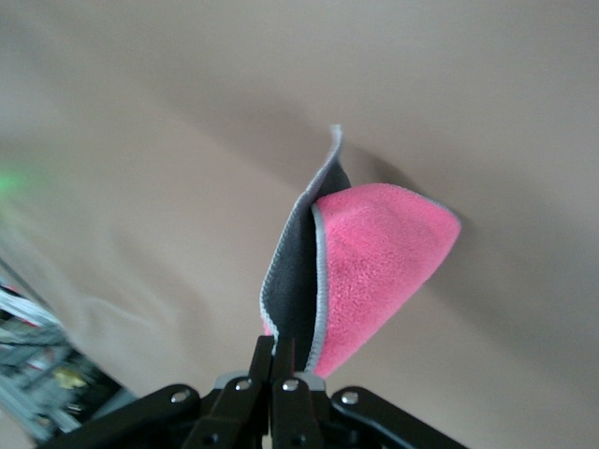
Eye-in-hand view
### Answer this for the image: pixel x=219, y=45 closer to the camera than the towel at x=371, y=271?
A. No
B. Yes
A

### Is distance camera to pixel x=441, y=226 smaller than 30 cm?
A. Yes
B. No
A

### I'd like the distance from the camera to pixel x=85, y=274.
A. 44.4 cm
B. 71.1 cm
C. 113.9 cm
B

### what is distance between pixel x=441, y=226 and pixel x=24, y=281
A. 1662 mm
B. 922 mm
B

